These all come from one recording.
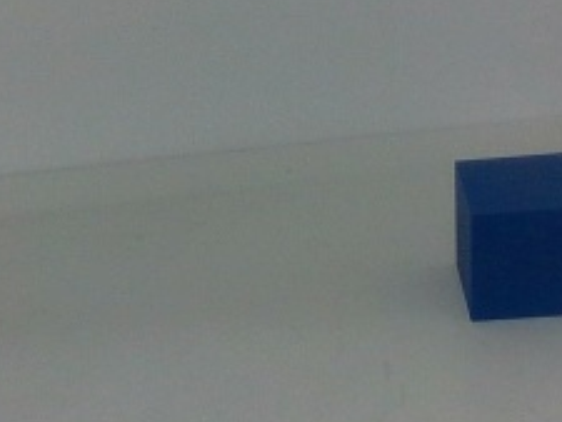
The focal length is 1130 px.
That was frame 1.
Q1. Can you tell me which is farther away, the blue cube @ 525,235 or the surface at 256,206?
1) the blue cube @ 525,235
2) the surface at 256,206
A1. 2

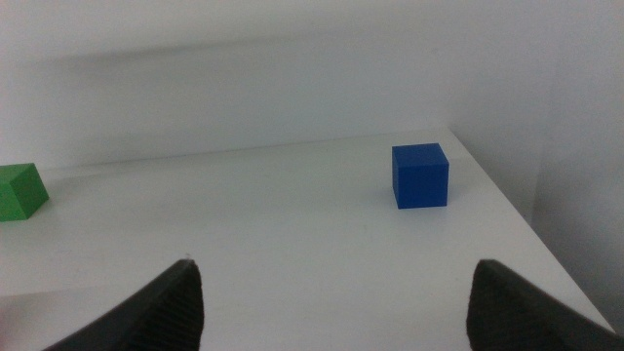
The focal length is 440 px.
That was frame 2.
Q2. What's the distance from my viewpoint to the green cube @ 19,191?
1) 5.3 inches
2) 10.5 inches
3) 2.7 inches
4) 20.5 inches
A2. 4

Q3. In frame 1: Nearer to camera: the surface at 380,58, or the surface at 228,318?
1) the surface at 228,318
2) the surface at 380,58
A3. 1

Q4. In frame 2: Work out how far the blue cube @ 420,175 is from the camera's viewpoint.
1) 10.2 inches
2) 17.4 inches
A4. 2

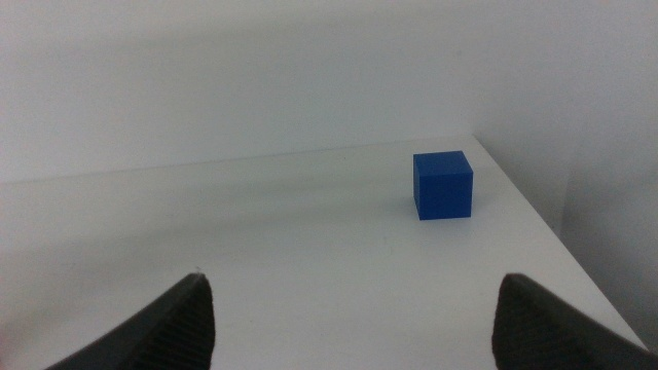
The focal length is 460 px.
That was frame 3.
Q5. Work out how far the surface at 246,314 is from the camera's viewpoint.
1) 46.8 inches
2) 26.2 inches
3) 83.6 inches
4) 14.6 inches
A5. 4

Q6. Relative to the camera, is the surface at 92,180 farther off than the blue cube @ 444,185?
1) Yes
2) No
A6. 1

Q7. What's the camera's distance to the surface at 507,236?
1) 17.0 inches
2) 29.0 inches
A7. 1

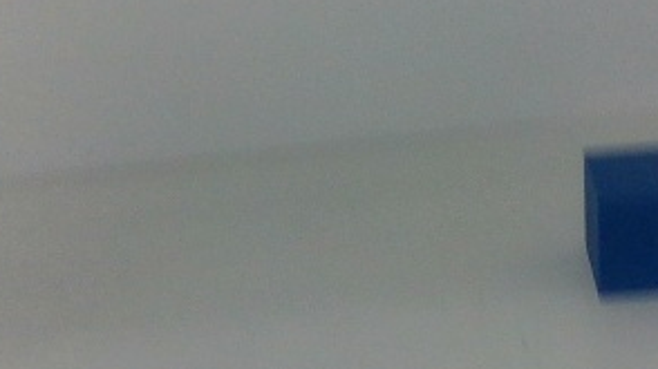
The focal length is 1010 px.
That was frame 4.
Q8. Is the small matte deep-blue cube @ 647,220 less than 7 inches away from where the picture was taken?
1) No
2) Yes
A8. 1

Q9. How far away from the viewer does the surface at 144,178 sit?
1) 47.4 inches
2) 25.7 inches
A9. 2

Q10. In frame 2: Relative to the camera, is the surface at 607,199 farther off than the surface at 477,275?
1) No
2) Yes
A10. 2

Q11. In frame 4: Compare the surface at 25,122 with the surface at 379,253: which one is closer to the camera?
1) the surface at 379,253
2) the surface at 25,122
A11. 1

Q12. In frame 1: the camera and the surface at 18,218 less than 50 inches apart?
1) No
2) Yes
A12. 2

